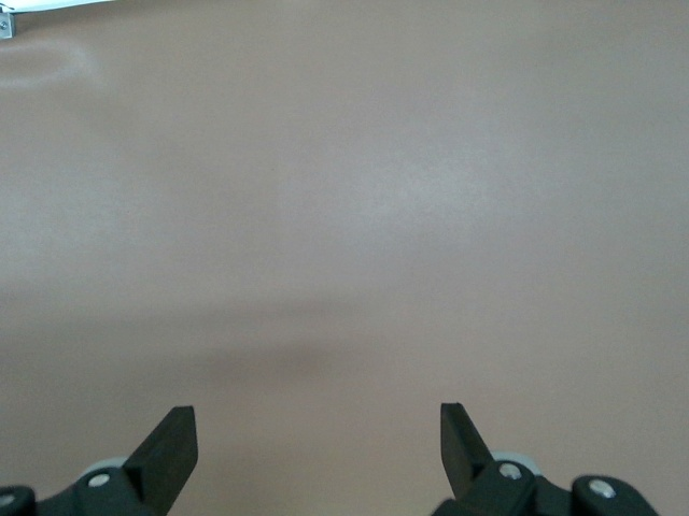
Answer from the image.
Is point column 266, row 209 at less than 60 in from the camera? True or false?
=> True
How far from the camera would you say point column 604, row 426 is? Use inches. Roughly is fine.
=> About 27 in
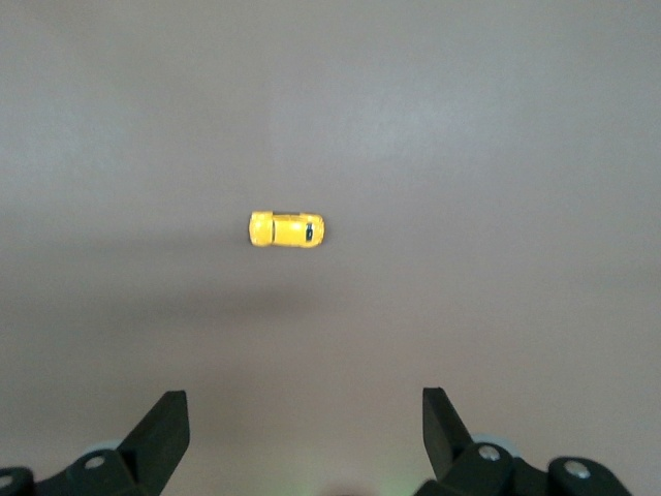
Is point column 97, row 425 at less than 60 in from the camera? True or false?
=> True
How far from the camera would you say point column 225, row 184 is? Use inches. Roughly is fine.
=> About 23 in
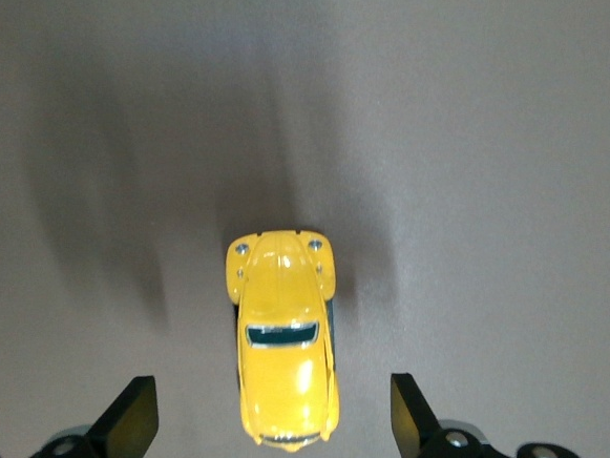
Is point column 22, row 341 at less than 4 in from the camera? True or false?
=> False
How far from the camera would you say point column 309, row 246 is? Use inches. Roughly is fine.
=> About 6 in
